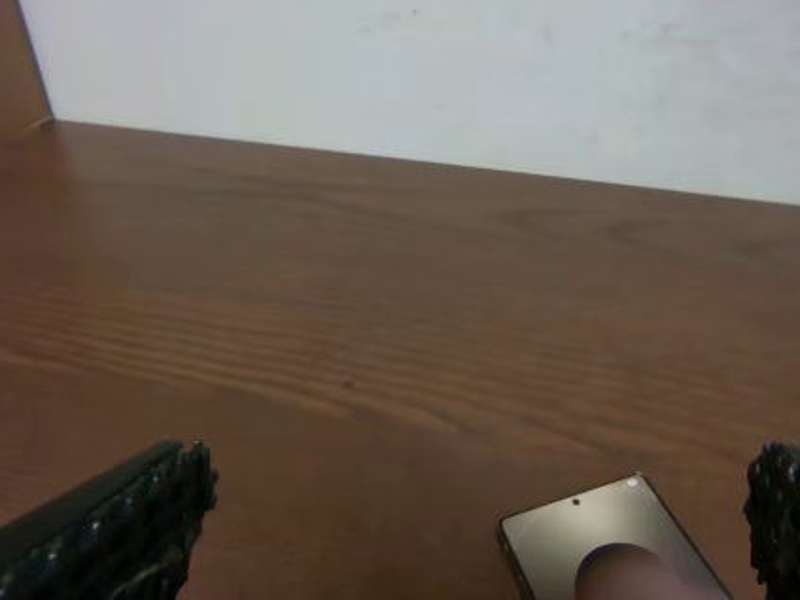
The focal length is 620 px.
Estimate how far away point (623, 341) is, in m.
0.40
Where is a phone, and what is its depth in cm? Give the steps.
Pixel: (600, 546)
Edges: (500, 536), (685, 536)
Apparent span = 685 - 500 = 185 px
Physical span ~ 8.2 cm
Depth = focal length * physical span / apparent span = 620 * 8.2 / 185 = 27.5 cm
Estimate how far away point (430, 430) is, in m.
0.33
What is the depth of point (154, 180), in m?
0.56
